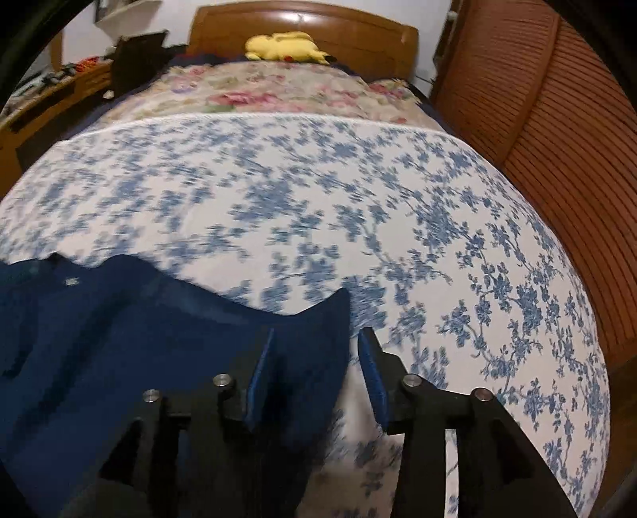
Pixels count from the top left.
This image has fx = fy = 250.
**Depth to the point at [518, 143], please. Answer in a sentence.**
The depth is 558 mm.

**What's the distance to the point at [201, 234] from the camera position? Tell me briefly.**
Approximately 240 mm.

**From the camera's viewpoint, is the point at [173, 399] closer in than the point at [195, 464]? (yes/no)**
No.

